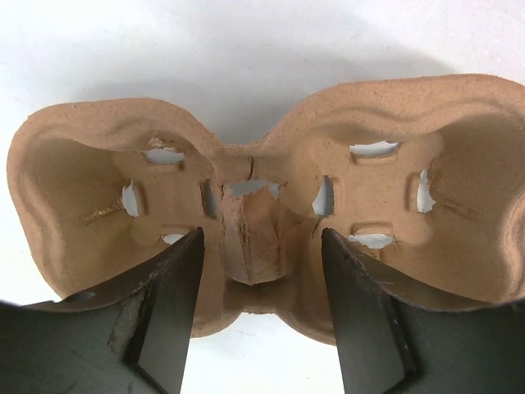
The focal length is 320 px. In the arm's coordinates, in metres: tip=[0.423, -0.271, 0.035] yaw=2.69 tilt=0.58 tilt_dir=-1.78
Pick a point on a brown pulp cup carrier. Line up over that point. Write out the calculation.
Brown pulp cup carrier: at (80, 258)
Where the gripper would land: (261, 237)
Error right in the picture ≈ -0.083 m
Error up in the picture ≈ -0.008 m
Picture right, in the arm's axes = (cos(yaw), sin(yaw)) = (cos(2.69), sin(2.69)) = (-0.900, 0.436)
Picture up, in the arm's axes = (-sin(yaw), cos(yaw)) = (-0.436, -0.900)
Move = error right × picture right + error up × picture up = -0.083 × (-0.900, 0.436) + (-0.008) × (-0.436, -0.900) = (0.078, -0.029) m
Target = tip + move = (0.423, -0.271) + (0.078, -0.029) = (0.501, -0.300) m
Distance to move = √(0.078² + (-0.029)²) = 0.083 m
Lined up before the move (within 0.02 m)? 0.083 ≥ 0.02, so no
